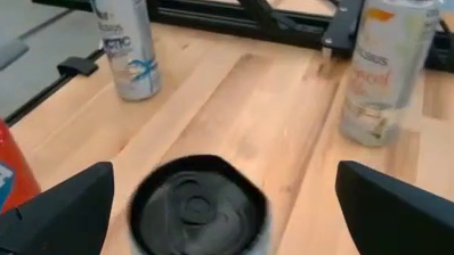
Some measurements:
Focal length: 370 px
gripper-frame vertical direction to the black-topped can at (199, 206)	down
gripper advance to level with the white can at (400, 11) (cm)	19.9
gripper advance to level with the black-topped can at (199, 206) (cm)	2.5
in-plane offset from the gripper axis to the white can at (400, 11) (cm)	right 14.8, up 2.7
